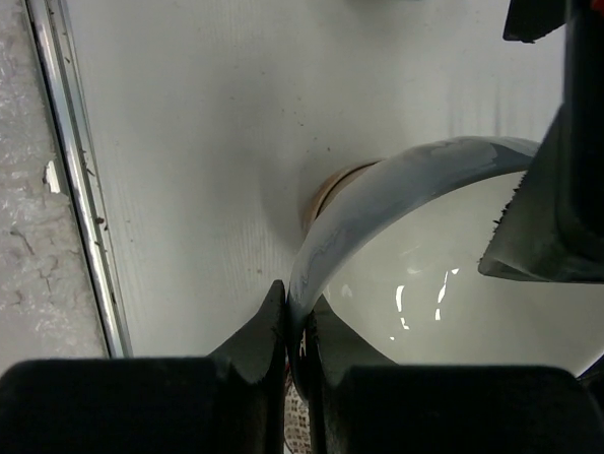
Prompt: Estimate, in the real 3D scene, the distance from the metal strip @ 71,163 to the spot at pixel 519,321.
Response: about 29.5cm

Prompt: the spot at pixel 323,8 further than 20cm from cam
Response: yes

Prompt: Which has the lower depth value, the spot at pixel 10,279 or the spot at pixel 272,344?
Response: the spot at pixel 272,344

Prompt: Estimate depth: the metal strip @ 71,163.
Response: about 28.5cm

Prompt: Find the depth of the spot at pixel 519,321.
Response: about 16.5cm

